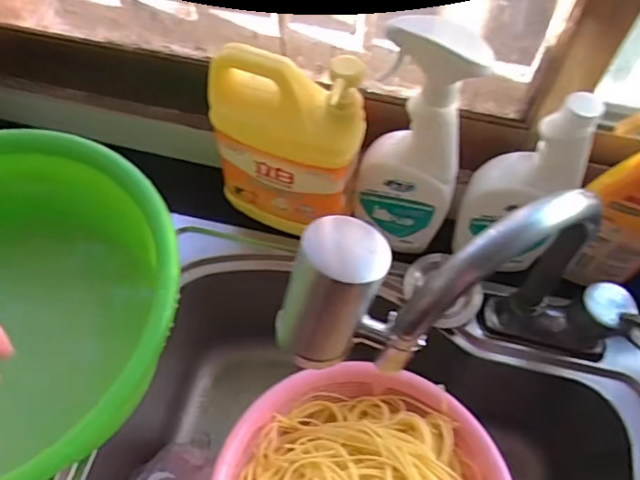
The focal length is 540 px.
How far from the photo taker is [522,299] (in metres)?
0.538

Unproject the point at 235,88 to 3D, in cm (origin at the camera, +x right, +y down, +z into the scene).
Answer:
(-7.7, -13.8, 49.7)

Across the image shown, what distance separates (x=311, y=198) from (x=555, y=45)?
26.0cm

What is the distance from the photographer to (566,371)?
594mm

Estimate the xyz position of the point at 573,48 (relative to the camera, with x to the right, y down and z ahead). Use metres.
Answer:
(0.213, -0.161, 0.458)

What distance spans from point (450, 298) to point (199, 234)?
14.14 inches

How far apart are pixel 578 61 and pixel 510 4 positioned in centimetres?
7.8

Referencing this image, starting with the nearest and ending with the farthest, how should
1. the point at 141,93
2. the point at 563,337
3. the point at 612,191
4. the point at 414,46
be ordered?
the point at 414,46 < the point at 612,191 < the point at 563,337 < the point at 141,93

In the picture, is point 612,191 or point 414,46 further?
point 612,191

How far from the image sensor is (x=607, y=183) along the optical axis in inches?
20.12

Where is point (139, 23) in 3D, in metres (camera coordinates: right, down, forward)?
(-0.188, -0.225, 0.567)

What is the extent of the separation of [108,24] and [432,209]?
39.2cm

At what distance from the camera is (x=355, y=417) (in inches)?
21.63

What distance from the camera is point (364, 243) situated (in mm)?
340

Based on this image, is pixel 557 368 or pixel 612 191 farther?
pixel 557 368

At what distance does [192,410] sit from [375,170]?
416mm

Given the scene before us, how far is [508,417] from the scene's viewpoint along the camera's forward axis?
69.4 centimetres

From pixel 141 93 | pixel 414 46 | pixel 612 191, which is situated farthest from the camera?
pixel 141 93

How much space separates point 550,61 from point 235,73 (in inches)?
10.99

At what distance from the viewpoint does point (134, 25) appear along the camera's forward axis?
1.867 feet

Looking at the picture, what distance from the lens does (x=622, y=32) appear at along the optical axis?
44.2 cm

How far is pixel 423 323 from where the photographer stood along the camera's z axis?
1.180 feet

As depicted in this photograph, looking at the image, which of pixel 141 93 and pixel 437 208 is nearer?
pixel 437 208
